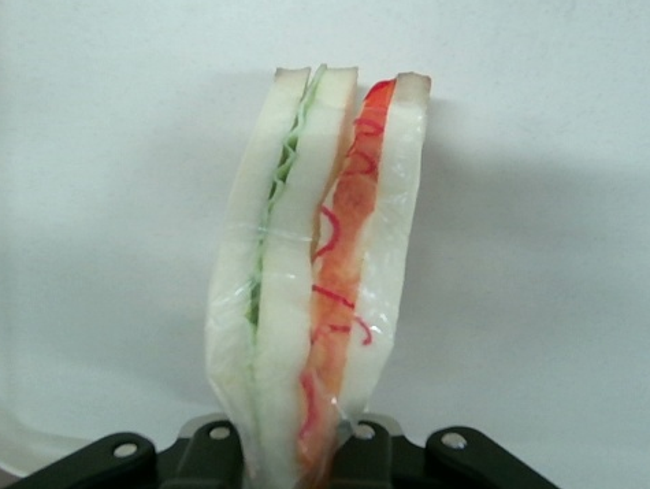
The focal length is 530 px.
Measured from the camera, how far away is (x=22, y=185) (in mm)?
224

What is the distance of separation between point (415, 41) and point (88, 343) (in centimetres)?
19.4

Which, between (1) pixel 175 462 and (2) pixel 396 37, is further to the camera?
(2) pixel 396 37

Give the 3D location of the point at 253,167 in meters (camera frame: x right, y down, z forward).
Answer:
(-0.018, -0.019, 0.133)

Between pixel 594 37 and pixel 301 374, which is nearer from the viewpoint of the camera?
pixel 301 374

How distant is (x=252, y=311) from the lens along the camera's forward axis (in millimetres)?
120

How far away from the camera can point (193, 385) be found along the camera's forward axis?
0.827ft

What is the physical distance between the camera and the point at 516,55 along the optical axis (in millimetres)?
194

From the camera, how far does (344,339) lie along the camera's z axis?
0.117 m

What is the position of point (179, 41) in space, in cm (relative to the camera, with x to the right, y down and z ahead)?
(-5.5, -7.7, 20.0)

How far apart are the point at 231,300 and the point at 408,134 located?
0.194 feet

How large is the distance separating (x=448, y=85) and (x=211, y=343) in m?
0.135

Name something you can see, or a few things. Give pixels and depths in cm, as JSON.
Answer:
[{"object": "tray", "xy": [608, 160], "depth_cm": 20.4}]

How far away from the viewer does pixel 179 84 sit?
206 mm

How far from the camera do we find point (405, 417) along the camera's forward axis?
0.250m

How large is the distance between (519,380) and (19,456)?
242 mm

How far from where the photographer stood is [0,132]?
21.7 cm

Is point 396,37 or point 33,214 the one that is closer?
point 396,37
